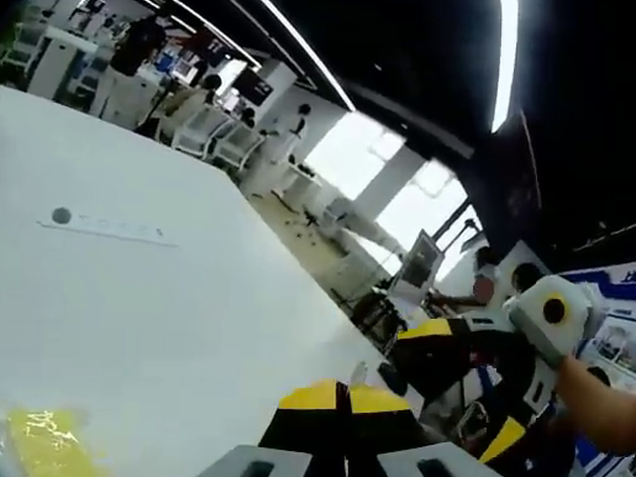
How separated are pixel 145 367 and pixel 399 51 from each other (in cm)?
383.2

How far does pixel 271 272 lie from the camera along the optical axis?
660mm

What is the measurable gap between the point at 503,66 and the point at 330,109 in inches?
190.35

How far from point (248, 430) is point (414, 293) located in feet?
2.697

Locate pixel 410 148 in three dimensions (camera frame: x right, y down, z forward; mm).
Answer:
(1842, -1861, 4891)

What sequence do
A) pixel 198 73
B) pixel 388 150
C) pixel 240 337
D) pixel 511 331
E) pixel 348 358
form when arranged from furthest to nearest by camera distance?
pixel 388 150, pixel 198 73, pixel 348 358, pixel 240 337, pixel 511 331

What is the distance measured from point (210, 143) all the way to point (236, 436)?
3.052 metres

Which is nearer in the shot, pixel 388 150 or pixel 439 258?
pixel 439 258

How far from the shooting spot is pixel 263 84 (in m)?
3.175

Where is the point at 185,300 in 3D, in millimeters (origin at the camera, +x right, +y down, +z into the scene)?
(-211, 93, 368)

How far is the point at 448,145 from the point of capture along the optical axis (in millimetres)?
3682

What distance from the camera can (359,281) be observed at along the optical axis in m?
2.326

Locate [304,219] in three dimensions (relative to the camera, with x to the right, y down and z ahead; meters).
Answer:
(-0.248, -0.347, 4.734)

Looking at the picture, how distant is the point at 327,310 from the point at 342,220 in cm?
427.9

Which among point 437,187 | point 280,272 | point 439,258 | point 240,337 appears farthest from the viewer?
point 437,187

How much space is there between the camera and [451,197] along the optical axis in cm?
450.1

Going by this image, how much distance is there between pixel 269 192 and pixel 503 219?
12.777 feet

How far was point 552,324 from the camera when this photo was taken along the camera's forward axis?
144 mm

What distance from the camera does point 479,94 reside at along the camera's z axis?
230.8 centimetres

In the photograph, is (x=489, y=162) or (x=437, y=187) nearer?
(x=489, y=162)

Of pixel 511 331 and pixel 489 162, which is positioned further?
pixel 489 162

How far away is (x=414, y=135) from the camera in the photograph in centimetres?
456.5

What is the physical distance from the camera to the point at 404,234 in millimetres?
4732
